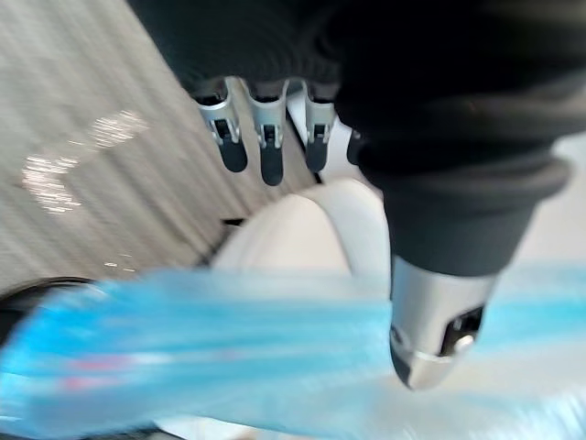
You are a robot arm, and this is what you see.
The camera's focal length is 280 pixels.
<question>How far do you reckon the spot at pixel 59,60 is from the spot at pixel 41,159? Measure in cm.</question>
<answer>26.1cm.</answer>
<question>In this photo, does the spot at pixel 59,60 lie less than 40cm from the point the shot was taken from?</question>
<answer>No.</answer>
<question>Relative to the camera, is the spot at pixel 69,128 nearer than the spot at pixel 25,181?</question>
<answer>No.</answer>
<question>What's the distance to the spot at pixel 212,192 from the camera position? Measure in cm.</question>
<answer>104.3cm.</answer>
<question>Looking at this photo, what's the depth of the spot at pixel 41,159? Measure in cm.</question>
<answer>58.7cm.</answer>
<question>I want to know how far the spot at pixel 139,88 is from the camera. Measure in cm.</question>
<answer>84.4cm.</answer>
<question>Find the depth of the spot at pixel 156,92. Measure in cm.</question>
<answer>90.1cm.</answer>
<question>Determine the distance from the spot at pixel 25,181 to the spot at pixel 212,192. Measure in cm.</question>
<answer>53.9cm.</answer>
